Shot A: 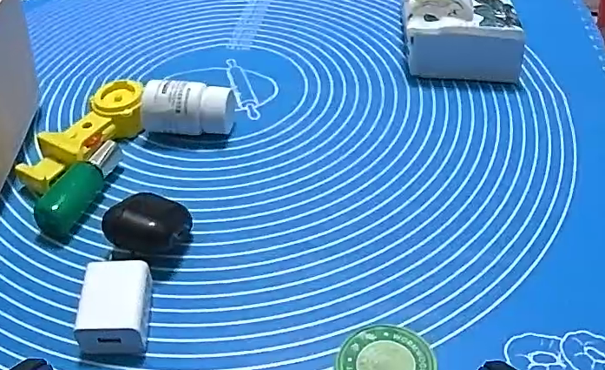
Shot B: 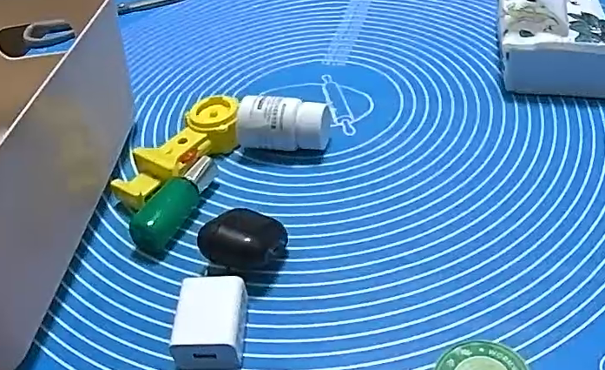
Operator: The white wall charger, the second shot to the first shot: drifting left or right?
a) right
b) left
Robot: b
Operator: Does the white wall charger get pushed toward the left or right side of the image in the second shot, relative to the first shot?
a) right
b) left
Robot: a
